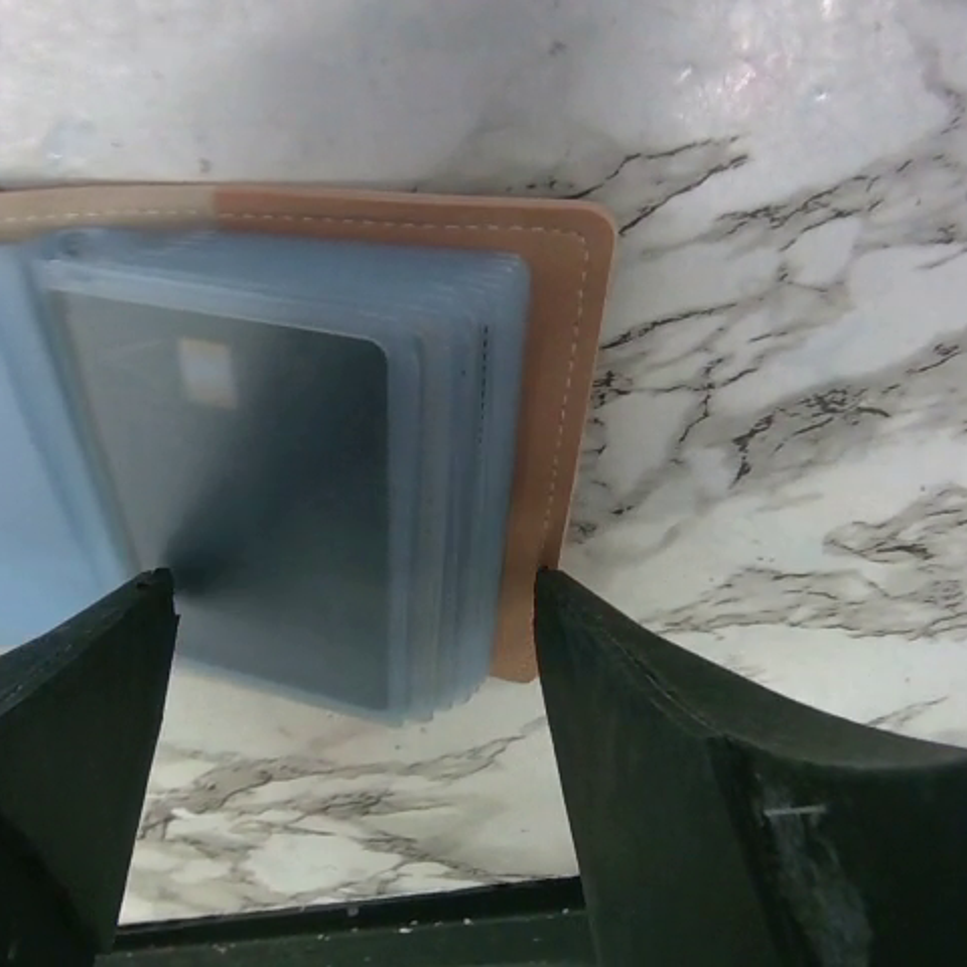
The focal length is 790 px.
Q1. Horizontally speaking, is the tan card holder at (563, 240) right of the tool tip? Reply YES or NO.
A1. YES

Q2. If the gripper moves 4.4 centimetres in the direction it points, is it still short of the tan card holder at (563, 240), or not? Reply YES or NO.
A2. NO

